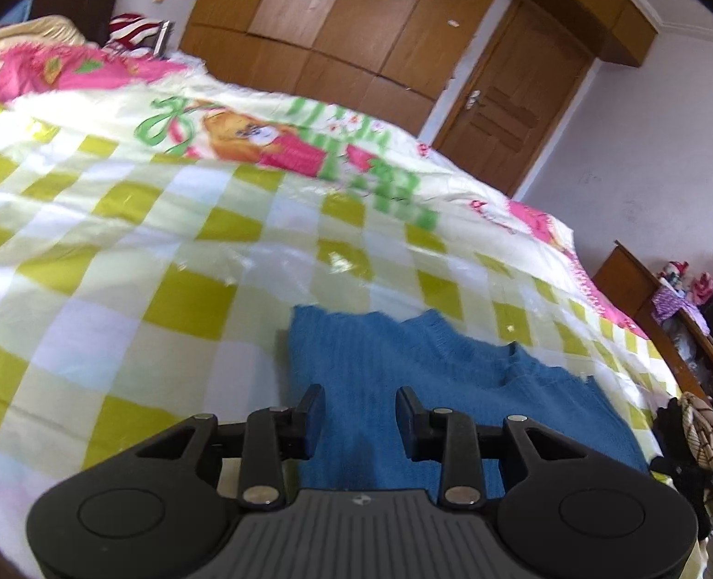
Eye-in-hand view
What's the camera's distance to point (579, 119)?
About 230.2cm.
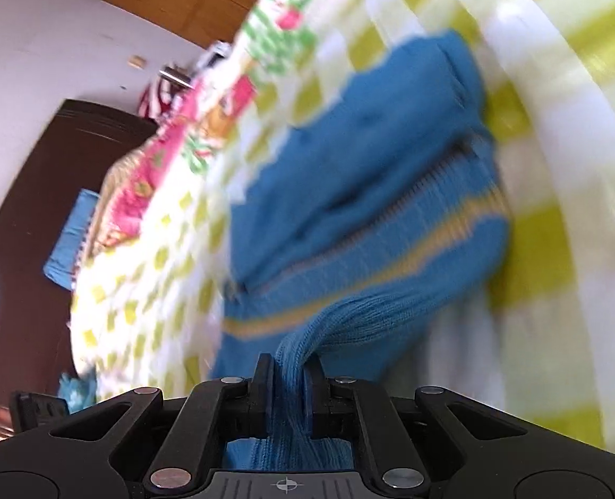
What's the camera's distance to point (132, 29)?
About 205.6cm.
